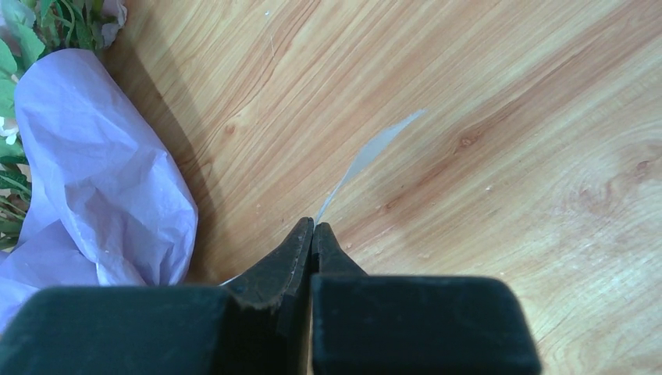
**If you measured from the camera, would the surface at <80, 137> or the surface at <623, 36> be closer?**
the surface at <623, 36>

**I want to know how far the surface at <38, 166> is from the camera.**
0.197 m

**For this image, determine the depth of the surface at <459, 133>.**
0.172 m

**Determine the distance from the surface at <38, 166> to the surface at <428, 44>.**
0.235 m

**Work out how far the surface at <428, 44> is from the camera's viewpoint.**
0.178 m

